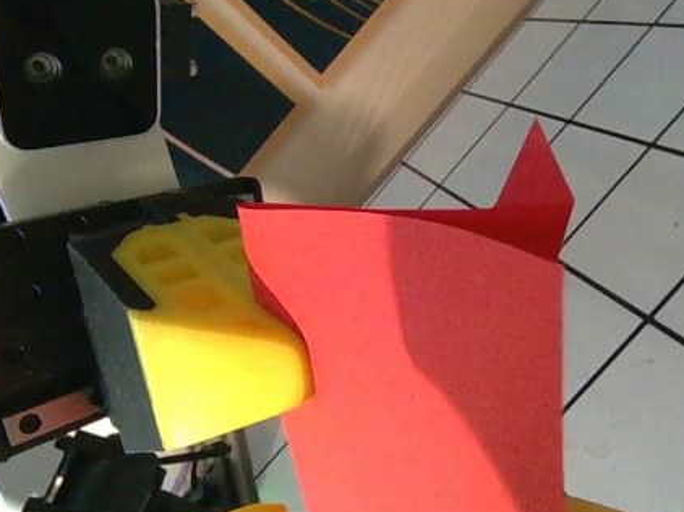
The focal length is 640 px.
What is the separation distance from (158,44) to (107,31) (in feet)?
0.044

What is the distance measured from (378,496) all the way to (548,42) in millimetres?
581

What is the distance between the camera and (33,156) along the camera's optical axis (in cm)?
17.5

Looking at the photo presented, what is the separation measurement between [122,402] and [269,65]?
1.976ft

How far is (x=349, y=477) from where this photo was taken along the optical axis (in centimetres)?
13.6

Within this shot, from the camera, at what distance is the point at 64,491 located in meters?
0.438

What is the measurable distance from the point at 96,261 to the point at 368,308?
0.078 meters

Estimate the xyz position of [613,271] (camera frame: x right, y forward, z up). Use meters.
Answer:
(0.166, 0.378, -0.009)

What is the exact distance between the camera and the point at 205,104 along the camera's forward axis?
70.9cm

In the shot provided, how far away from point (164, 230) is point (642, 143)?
0.366m

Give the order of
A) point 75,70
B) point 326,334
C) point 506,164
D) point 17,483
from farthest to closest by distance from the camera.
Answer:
point 506,164, point 17,483, point 75,70, point 326,334

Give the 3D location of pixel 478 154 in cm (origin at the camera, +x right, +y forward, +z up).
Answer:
(12.7, 58.7, 9.3)

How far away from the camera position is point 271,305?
5.54 inches

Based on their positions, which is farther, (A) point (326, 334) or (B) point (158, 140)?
(B) point (158, 140)

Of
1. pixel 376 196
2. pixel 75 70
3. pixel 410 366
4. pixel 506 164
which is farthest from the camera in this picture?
pixel 376 196

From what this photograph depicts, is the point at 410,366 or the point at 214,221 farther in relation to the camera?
the point at 214,221

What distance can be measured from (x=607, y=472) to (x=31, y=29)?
0.972 feet

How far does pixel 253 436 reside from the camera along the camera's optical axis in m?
0.596

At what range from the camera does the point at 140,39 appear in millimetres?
177

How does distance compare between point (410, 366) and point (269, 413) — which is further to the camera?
point (269, 413)

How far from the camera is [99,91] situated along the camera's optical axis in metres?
0.177

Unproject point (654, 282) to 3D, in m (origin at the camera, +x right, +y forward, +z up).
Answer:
(0.177, 0.349, -0.015)

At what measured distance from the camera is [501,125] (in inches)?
23.06
